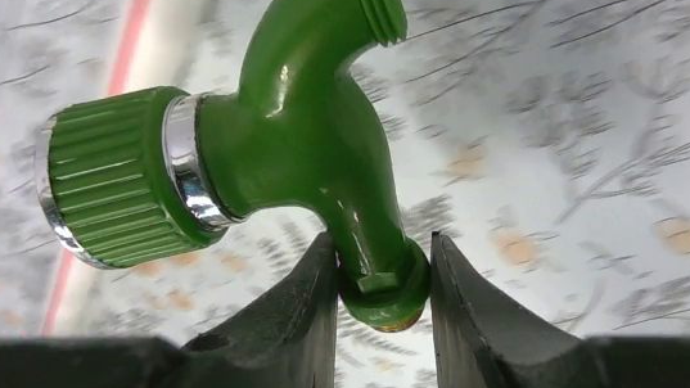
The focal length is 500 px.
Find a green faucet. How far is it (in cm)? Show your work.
Location: (148, 172)
Edges: (36, 162), (381, 131)
Apparent span = sqrt((381 - 36)^2 + (162 - 131)^2) = 346 px
Actual span ≈ 7.0 cm
Depth = focal length * actual span / apparent span = 500 * 7.0 / 346 = 10.1 cm
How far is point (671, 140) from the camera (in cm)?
14.8
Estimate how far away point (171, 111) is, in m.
0.102
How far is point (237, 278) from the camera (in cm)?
27.6
